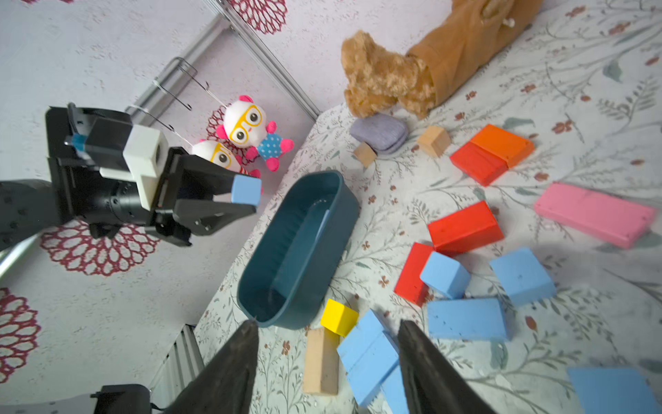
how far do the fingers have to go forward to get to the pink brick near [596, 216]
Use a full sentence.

Counting only the direction the gripper points, the pink brick near [596, 216] is ahead of the jaw tips by 95 millimetres.

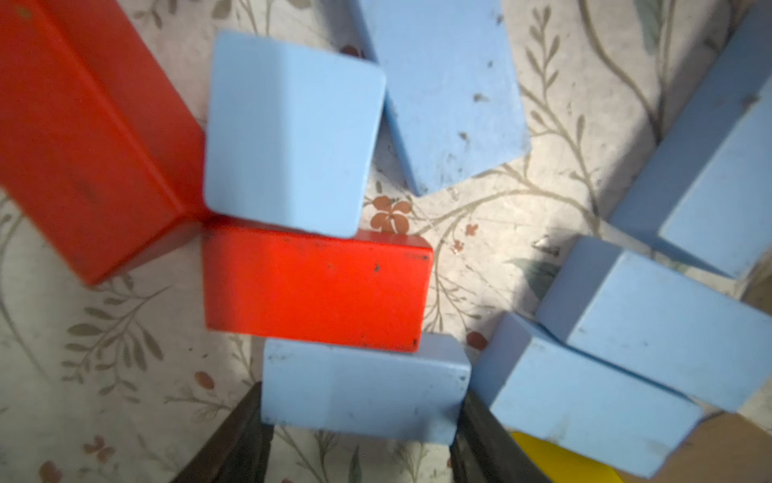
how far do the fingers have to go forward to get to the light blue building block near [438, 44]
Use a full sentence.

Counting only the direction the gripper points, the light blue building block near [438, 44] is ahead of the jaw tips by 9 millimetres.

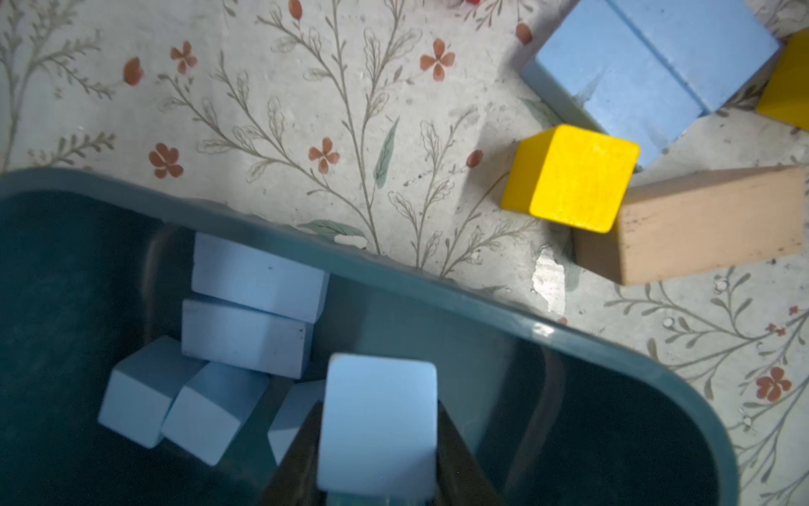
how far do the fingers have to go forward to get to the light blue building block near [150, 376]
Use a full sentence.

Counting only the direction the gripper points, the light blue building block near [150, 376] is ahead of the jaw tips by 27 millimetres.

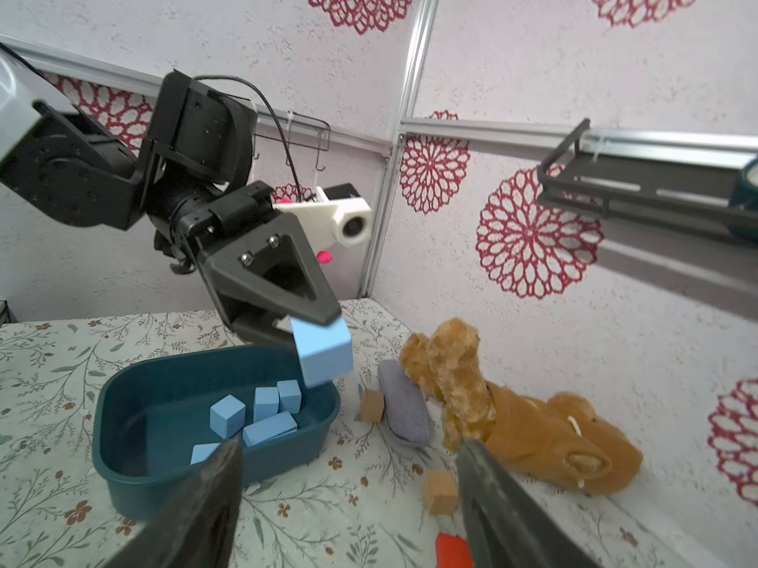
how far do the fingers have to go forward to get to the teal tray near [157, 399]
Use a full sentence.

Counting only the direction the gripper points, the teal tray near [157, 399] is ahead of the jaw tips by 229 millimetres.

